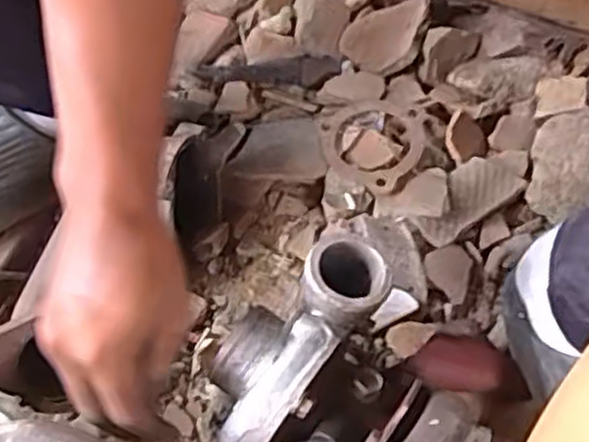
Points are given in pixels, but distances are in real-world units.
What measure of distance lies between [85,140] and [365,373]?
205 mm

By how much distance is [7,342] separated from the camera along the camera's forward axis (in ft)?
1.542

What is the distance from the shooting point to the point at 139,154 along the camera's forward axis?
40.1 cm

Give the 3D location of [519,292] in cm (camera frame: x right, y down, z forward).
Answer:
(15.4, 5.1, 53.3)

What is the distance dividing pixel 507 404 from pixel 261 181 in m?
0.267

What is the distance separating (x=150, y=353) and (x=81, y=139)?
0.125 meters

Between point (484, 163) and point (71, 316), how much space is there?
0.386 m

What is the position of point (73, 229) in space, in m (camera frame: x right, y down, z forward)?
(-0.129, 0.006, 0.425)

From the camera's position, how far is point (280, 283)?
1.974 feet

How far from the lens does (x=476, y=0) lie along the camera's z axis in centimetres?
69.8

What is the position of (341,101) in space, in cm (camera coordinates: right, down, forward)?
(3.8, -10.2, 67.8)

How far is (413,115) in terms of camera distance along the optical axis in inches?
25.87

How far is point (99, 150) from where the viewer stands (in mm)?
399

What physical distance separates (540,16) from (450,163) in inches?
5.69

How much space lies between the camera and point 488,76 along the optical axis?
26.67 inches

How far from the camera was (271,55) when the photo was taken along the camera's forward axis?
2.335 feet

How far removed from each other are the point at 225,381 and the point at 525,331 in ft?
0.688

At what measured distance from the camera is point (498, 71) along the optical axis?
2.218 ft
